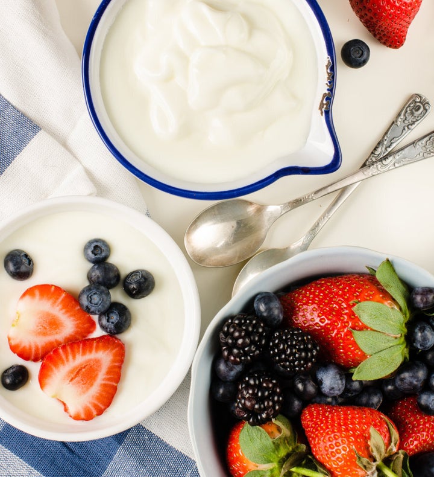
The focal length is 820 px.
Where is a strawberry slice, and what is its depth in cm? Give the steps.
Pixel: (47, 322)
Opposite edges: (8, 341), (79, 306)
Span in pixels = sqrt((79 - 8)**2 + (341 - 306)**2) = 79 px
True span ~ 3.9 cm
Distance from the camera = focal length * true span / span in pixels = 820 * 3.9 / 79 = 40.5 cm
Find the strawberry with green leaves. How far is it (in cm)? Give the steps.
Pixel: (355, 319)
Opposite edges: (286, 293), (404, 338)
Span in pixels = sqrt((404 - 286)**2 + (338 - 293)**2) = 126 px
True span ~ 5.8 cm
Distance from the camera = focal length * true span / span in pixels = 820 * 5.8 / 126 = 37.7 cm
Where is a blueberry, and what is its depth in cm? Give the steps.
Pixel: (269, 309)
Opposite edges: (260, 293), (277, 326)
Span in pixels = sqrt((277 - 260)**2 + (326 - 293)**2) = 37 px
True span ~ 1.7 cm
Distance from the camera = focal length * true span / span in pixels = 820 * 1.7 / 37 = 37.7 cm
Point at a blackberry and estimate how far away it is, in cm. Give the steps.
Pixel: (258, 398)
Opposite edges: (250, 424), (266, 372)
Span in pixels = sqrt((266 - 250)**2 + (424 - 372)**2) = 54 px
True span ~ 2.4 cm
Distance from the camera = focal length * true span / span in pixels = 820 * 2.4 / 54 = 36.4 cm
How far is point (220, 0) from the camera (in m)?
0.390
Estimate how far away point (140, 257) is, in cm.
41.5
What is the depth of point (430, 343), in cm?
35.9
